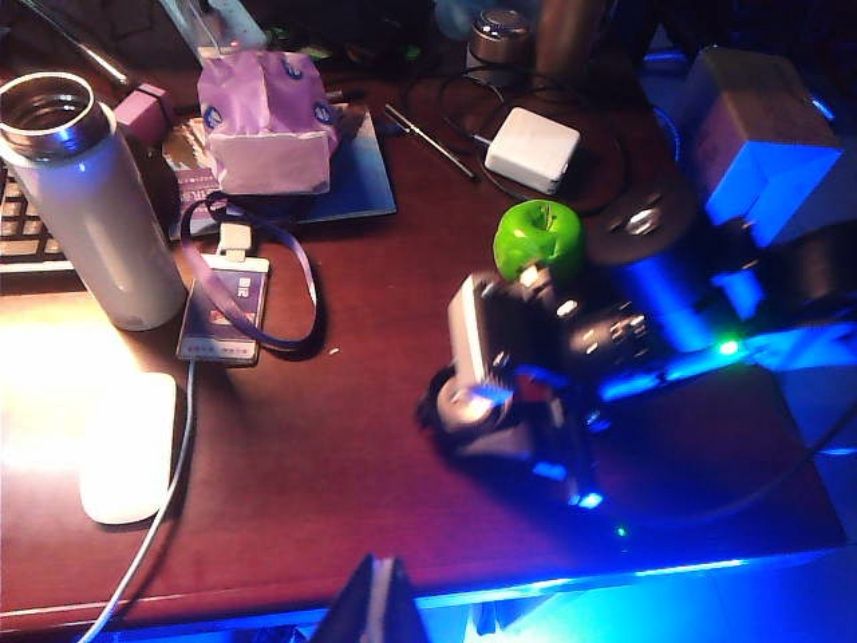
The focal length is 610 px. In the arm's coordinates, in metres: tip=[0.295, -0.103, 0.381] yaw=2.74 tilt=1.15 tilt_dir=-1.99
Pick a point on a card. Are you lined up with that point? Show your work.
Card: pixel (226, 314)
Going straight down, the gripper lands: below the picture
Gap right in the picture: about -0.160 m
Gap up in the picture: about 0.280 m
Picture right, in the arm's axes = (cos(yaw), sin(yaw)) = (cos(2.74), sin(2.74)) = (-0.920, 0.391)
Picture up, in the arm's axes = (-sin(yaw), cos(yaw)) = (-0.391, -0.920)
Move = gap right * picture right + gap up * picture up = -0.160 * (-0.920, 0.391) + 0.280 * (-0.391, -0.920) = (0.038, -0.320) m
Target = tip + move = (0.295, -0.103) + (0.038, -0.320) = (0.333, -0.423) m
Distance to move = sqrt(0.038^2 + (-0.320)^2) = 0.322 m
Lined up (within 0.02 m)? 0.322 >= 0.02, so no
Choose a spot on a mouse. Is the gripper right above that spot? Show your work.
Mouse: pixel (129, 449)
Going straight down, the gripper lands: below the picture
Gap right in the picture: about -0.202 m
Gap up in the picture: about 0.160 m
Picture right, in the arm's axes = (cos(yaw), sin(yaw)) = (cos(2.74), sin(2.74)) = (-0.920, 0.391)
Picture up, in the arm's axes = (-sin(yaw), cos(yaw)) = (-0.391, -0.920)
Move = gap right * picture right + gap up * picture up = -0.202 * (-0.920, 0.391) + 0.160 * (-0.391, -0.920) = (0.123, -0.226) m
Target = tip + move = (0.295, -0.103) + (0.123, -0.226) = (0.418, -0.329) m
Distance to move = sqrt(0.123^2 + (-0.226)^2) = 0.257 m
Lined up (within 0.02 m)? 0.257 >= 0.02, so no
